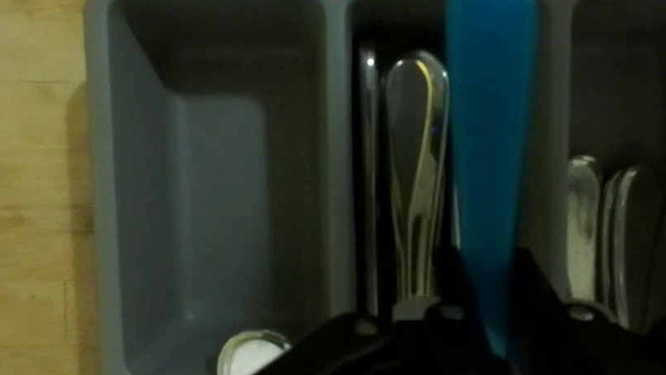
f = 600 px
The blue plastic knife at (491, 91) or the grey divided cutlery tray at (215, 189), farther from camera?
the grey divided cutlery tray
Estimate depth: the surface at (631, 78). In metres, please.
0.212 metres
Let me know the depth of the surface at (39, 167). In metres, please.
0.219 metres
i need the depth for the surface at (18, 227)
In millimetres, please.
220 millimetres
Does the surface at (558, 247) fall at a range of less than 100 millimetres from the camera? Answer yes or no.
no
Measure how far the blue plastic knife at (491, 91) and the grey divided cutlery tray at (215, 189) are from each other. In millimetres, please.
112 millimetres
